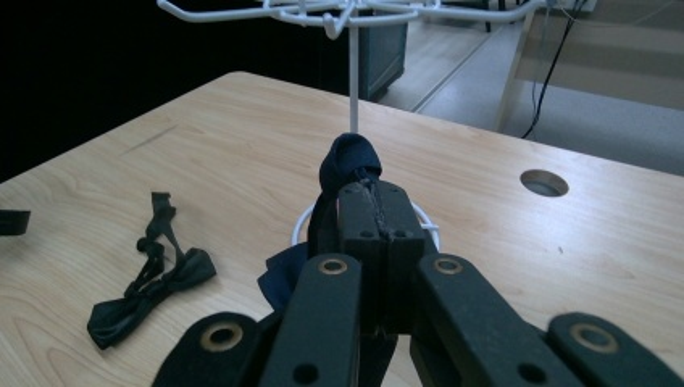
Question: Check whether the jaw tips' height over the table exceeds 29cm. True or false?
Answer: False

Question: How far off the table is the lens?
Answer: Approximately 25.0cm

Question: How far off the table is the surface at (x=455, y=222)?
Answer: Approximately 0.0cm

